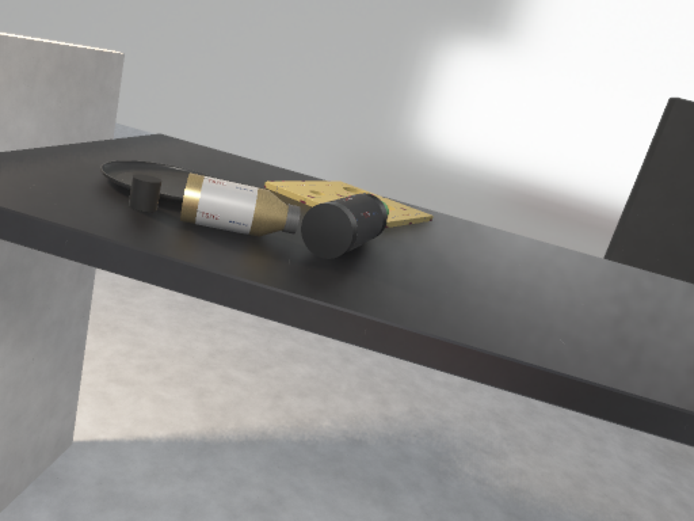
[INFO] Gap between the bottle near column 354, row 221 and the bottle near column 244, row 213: 4 mm
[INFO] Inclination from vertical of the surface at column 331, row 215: 0°
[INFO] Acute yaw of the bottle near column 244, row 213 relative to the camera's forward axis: 77°
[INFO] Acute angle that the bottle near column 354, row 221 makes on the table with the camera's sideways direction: 69°
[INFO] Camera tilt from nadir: 73°
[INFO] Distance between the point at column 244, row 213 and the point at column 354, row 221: 111 mm
